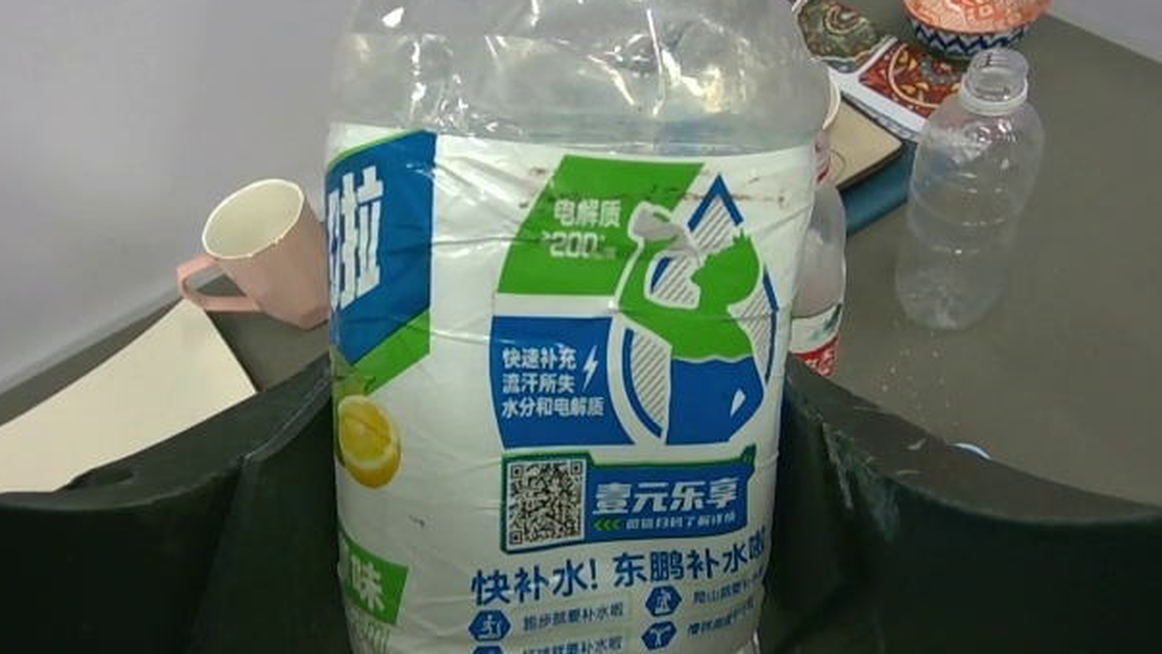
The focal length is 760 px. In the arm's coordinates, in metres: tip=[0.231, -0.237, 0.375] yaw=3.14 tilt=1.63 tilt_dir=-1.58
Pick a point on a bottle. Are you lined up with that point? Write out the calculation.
Bottle: at (979, 151)
Going straight down, the gripper lands at: (560, 335)
Error right in the picture ≈ 0.193 m
Error up in the picture ≈ 0.227 m
Picture right, in the arm's axes = (cos(yaw), sin(yaw)) = (cos(3.14), sin(3.14)) = (-1.000, 0.002)
Picture up, in the arm's axes = (-sin(yaw), cos(yaw)) = (-0.002, -1.000)
Move = error right × picture right + error up × picture up = 0.193 × (-1.000, 0.002) + 0.227 × (-0.002, -1.000) = (-0.193, -0.227) m
Target = tip + move = (0.231, -0.237) + (-0.193, -0.227) = (0.038, -0.464) m
Length of the move = √((-0.193)² + (-0.227)²) = 0.298 m
Lined up (within 0.02 m)? 0.298 ≥ 0.02, so no
